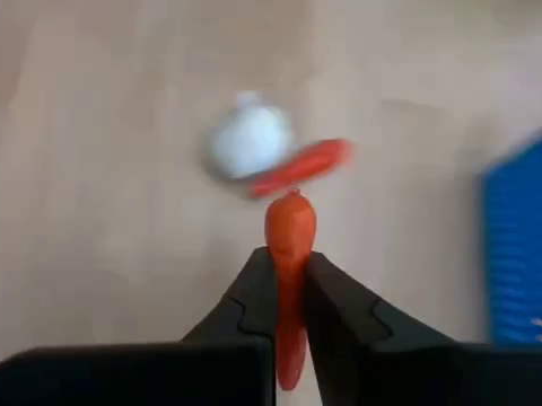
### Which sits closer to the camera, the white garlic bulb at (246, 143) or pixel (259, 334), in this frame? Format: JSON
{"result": "pixel (259, 334)"}

